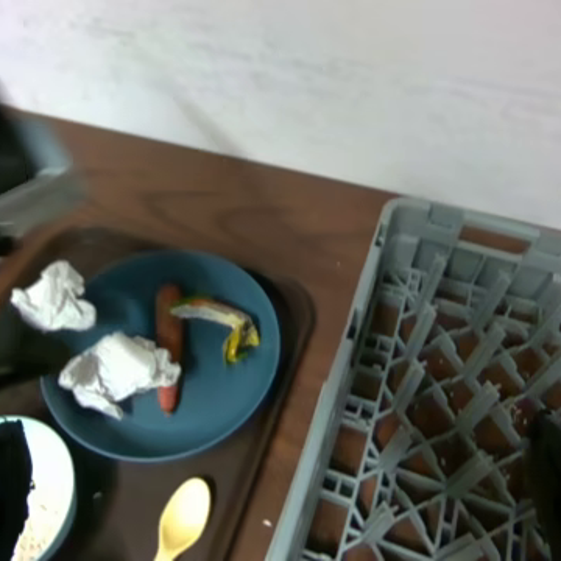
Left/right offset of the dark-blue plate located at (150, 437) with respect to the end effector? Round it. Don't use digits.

Ten centimetres to the left.

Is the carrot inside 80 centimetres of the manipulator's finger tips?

Yes.

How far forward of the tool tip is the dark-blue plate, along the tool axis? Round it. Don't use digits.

Twenty-six centimetres.

